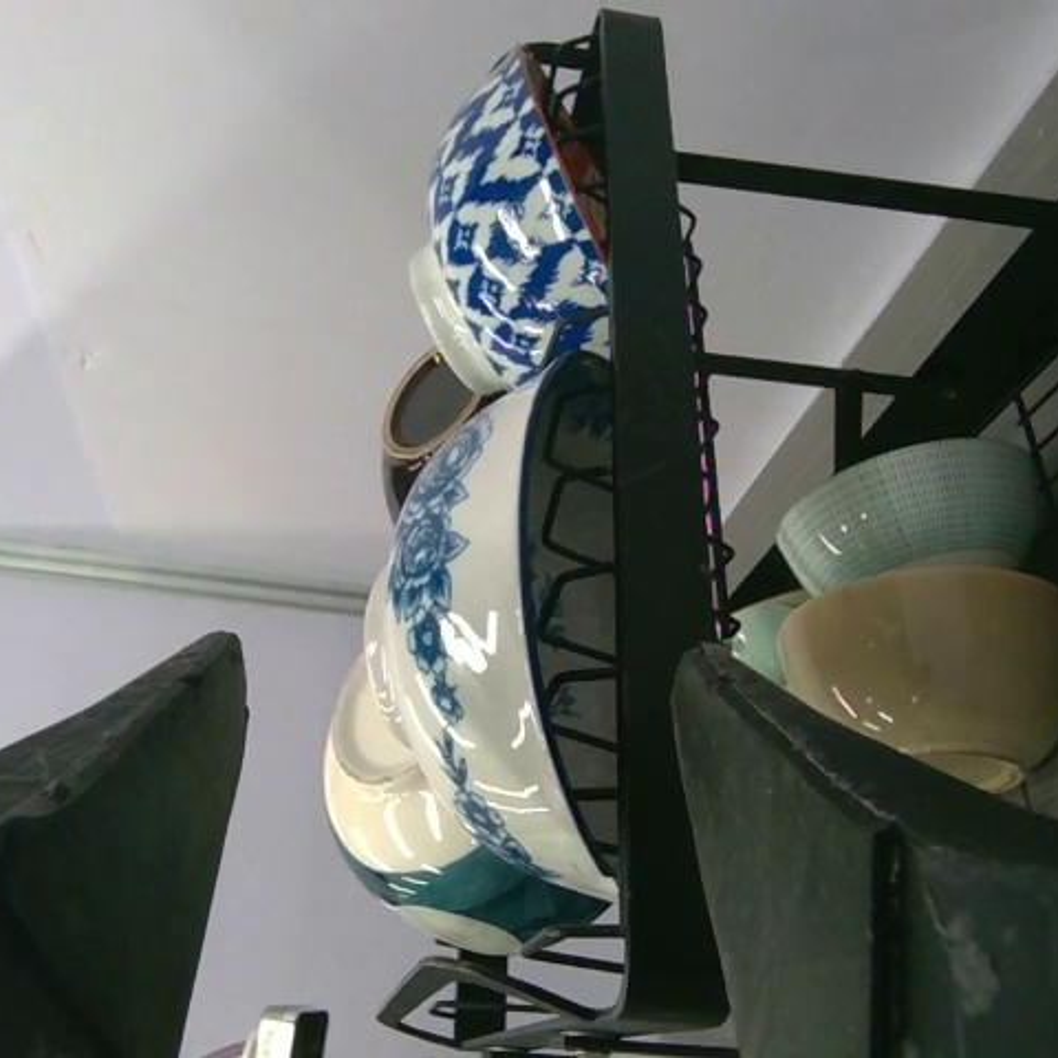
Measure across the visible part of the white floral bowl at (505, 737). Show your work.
True size: about 8.3 cm
Opposite edges: (490, 408), (499, 853)
Size in the image = sqrt((499 - 490)^2 + (853 - 408)^2) = 445 px
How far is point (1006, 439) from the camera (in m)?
0.418
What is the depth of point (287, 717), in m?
1.031
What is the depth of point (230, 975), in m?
0.912
